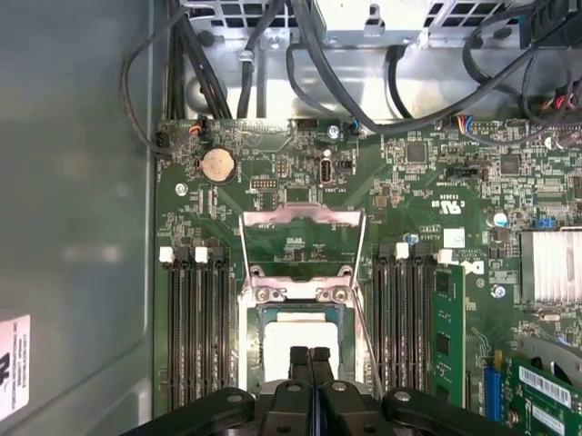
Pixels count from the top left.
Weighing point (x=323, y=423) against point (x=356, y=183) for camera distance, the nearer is point (x=323, y=423).
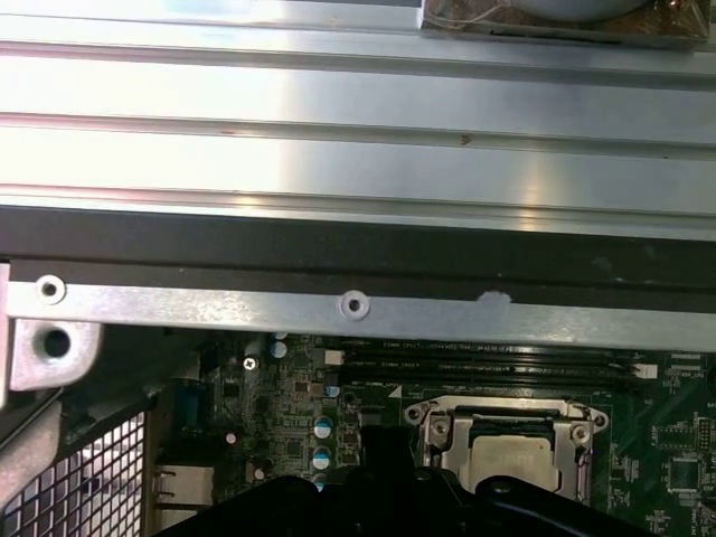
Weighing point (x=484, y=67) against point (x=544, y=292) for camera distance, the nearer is point (x=544, y=292).
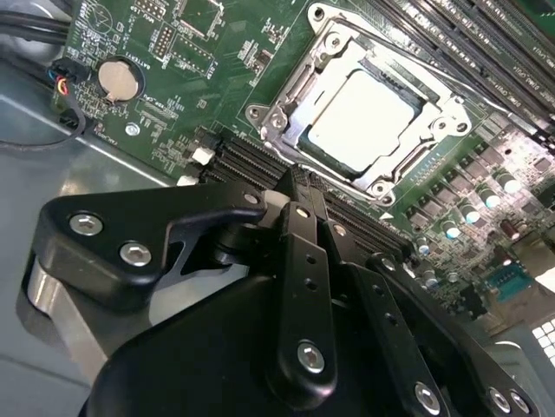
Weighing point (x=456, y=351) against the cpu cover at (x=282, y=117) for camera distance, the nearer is point (x=456, y=351).
